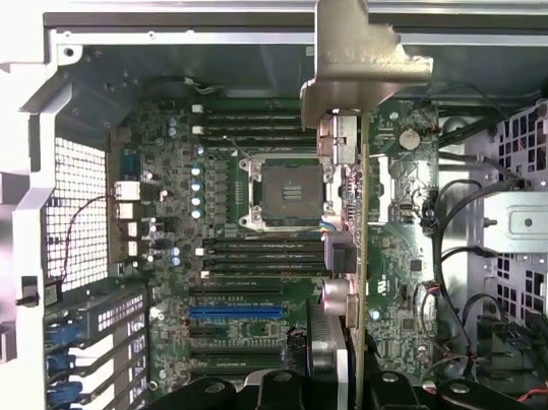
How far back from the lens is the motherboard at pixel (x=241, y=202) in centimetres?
38.8
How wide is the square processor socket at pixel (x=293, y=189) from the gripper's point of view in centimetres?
5.9
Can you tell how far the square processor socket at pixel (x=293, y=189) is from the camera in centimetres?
38.7
